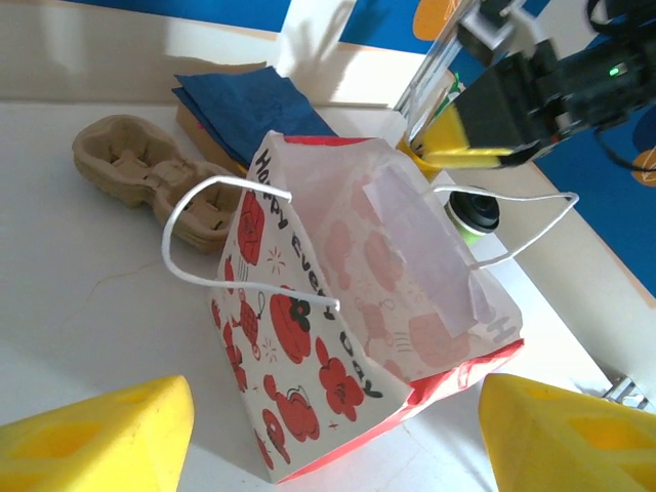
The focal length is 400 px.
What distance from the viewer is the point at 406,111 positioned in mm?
980

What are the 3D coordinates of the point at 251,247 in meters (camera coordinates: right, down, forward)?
(-0.060, 0.002, 0.313)

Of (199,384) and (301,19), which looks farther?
(301,19)

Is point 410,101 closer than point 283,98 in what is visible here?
No

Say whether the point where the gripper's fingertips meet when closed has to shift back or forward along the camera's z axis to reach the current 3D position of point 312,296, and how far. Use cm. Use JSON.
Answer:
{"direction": "forward", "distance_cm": 14.2}

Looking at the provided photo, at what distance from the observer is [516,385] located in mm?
82

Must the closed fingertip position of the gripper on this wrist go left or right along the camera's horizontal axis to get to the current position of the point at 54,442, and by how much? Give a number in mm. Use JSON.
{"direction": "left", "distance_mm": 50}

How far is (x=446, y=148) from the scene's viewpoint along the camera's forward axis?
29.4 cm

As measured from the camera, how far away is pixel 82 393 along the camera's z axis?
0.373m

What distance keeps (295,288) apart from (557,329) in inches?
25.11

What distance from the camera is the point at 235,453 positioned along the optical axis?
1.295 feet

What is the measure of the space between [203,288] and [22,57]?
387 millimetres

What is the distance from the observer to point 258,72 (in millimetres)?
681

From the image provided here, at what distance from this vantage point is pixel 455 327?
30.5 cm

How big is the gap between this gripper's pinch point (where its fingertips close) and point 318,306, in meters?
0.151

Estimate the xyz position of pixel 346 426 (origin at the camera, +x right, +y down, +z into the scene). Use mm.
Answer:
(12, 114, 252)

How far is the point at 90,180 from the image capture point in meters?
0.459

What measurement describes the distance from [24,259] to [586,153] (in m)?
0.853

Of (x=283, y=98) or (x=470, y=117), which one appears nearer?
(x=470, y=117)

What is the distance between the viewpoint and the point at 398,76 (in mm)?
910

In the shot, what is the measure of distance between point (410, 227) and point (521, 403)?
10.54 inches

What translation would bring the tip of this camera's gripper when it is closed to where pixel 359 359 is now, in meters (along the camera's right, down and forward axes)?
(0.015, 0.028, 0.129)

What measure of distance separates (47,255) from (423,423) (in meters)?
0.476

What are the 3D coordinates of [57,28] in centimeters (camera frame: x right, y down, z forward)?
(-34.7, -27.8, 51.1)

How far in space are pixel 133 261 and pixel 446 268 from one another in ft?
1.164

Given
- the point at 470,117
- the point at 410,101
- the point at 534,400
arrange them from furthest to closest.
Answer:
the point at 410,101, the point at 470,117, the point at 534,400

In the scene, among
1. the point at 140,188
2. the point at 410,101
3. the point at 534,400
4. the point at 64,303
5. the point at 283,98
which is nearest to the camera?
the point at 534,400
